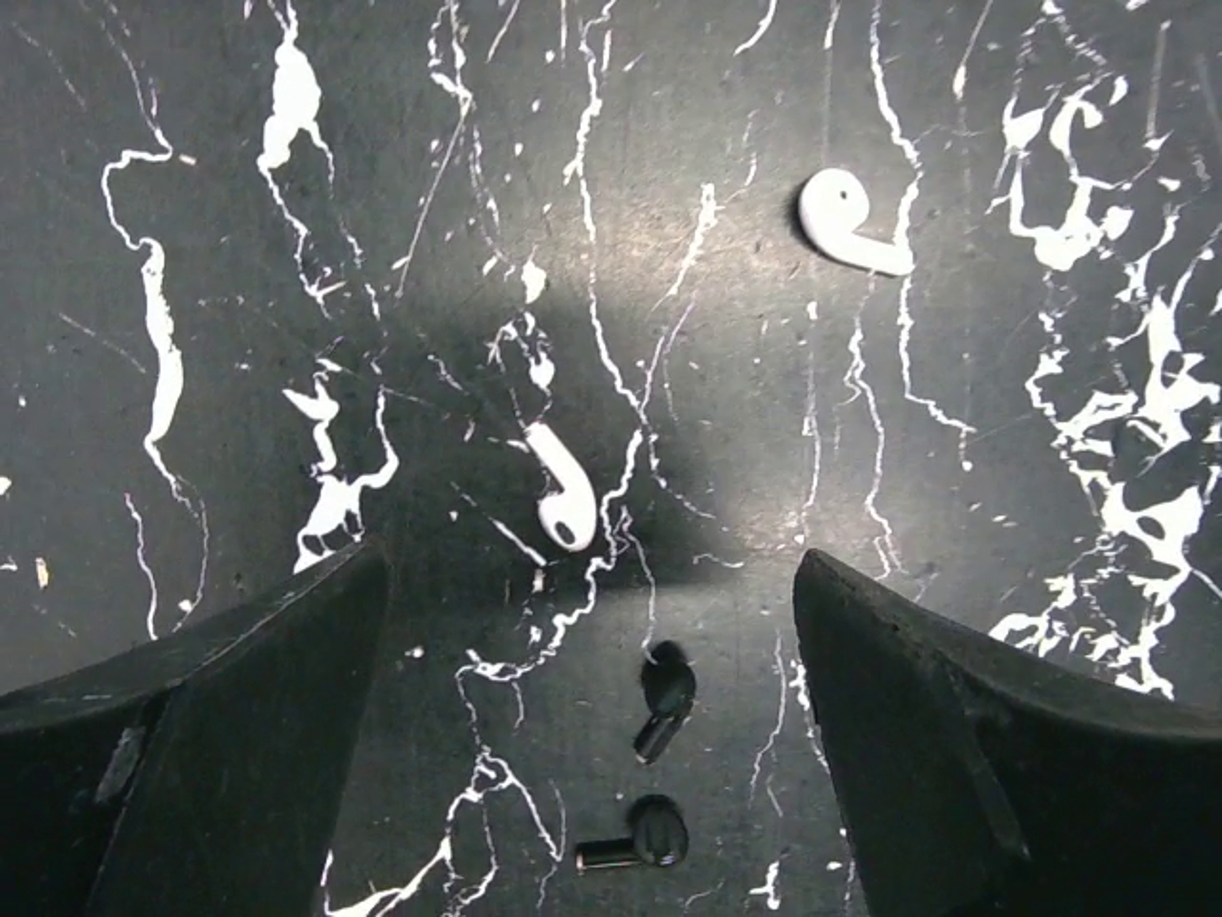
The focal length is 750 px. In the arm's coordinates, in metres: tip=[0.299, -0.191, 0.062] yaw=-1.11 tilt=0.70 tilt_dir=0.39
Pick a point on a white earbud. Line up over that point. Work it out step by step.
White earbud: at (833, 205)
Going straight down, the gripper lands at: (581, 512)
Offset right in the picture ≈ 0.058 m
Offset up in the picture ≈ 0.075 m
Picture right, in the arm's axes = (cos(yaw), sin(yaw)) = (cos(-1.11), sin(-1.11)) = (0.445, -0.896)
Picture up, in the arm's axes = (-sin(yaw), cos(yaw)) = (0.896, 0.445)
Move = offset right * picture right + offset up * picture up = 0.058 * (0.445, -0.896) + 0.075 * (0.896, 0.445) = (0.093, -0.019) m
Goal = tip + move = (0.299, -0.191) + (0.093, -0.019) = (0.392, -0.210) m
Length of the move = sqrt(0.093^2 + (-0.019)^2) = 0.095 m
Already lined up (within 0.02 m)? 0.095 >= 0.02, so no
